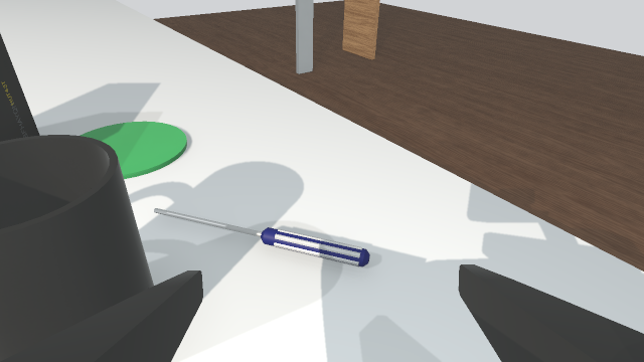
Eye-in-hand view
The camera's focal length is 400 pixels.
Projected onto the approach axis, the distance from the fingertips to pixel column 450, row 311 comes to 0.07m.
Projected onto the approach axis, the distance from the fingertips to the coaster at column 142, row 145 comes to 0.22m.
Projected onto the approach axis, the distance from the fingertips to the screwdriver comes to 0.10m.
